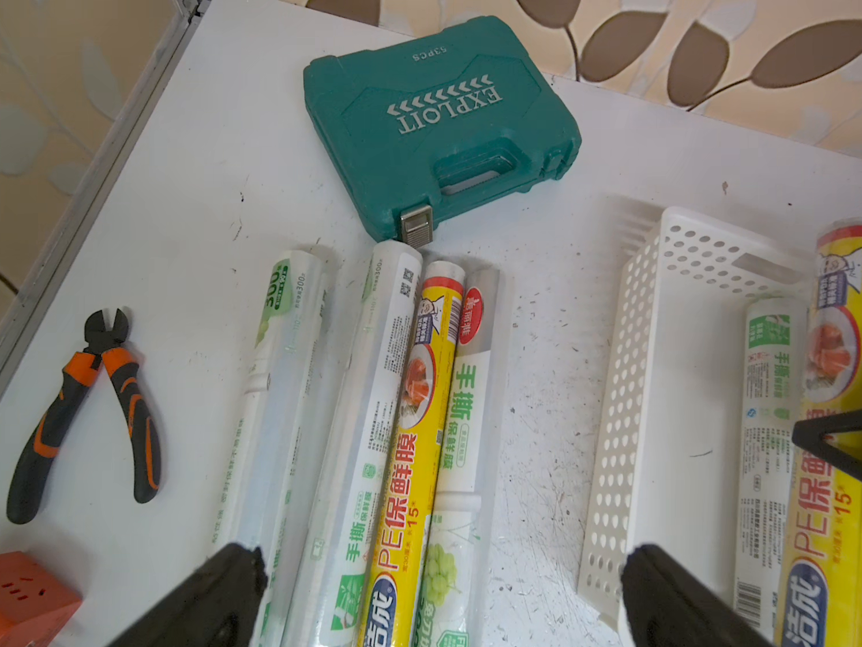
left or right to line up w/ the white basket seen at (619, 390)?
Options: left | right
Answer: right
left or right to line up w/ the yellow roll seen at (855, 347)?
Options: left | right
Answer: right
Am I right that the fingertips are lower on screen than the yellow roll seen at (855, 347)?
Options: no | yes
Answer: yes
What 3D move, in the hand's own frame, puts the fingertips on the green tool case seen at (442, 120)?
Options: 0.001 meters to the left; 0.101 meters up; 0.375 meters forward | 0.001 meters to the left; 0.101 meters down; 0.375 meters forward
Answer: 0.001 meters to the left; 0.101 meters up; 0.375 meters forward
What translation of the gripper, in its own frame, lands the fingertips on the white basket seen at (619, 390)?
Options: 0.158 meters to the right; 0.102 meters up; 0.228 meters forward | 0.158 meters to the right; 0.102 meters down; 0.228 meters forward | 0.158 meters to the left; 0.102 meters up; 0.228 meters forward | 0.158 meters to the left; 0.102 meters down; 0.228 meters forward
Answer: 0.158 meters to the right; 0.102 meters down; 0.228 meters forward
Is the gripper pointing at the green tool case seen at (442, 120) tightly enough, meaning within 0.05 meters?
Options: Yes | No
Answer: No
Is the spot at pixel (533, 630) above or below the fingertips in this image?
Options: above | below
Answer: below
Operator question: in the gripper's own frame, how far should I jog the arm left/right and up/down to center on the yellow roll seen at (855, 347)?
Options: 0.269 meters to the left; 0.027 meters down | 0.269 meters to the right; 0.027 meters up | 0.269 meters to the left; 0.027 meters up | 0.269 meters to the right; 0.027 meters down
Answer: 0.269 meters to the right; 0.027 meters down
